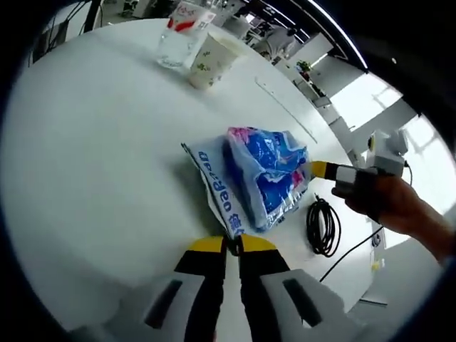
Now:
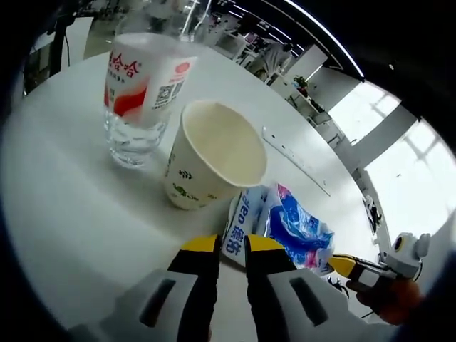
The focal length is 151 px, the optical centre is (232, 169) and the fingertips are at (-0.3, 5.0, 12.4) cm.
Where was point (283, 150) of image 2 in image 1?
[272, 94]
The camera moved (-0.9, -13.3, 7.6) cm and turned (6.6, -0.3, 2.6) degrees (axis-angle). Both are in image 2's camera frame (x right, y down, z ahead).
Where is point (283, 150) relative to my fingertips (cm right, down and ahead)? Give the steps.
Match in image 1: (272, 94)
Lens distortion: too large to triangulate
Estimated depth ≈ 34.1 cm
Right of the camera ≈ 12.2 cm
Down from the camera ≈ -4.5 cm
Offset = (right, down, depth) - fingertips = (12.2, -4.5, 34.1) - (-0.3, 5.0, 12.4) = (12.5, -9.5, 21.7) cm
Is that point where the fingertips would close? no
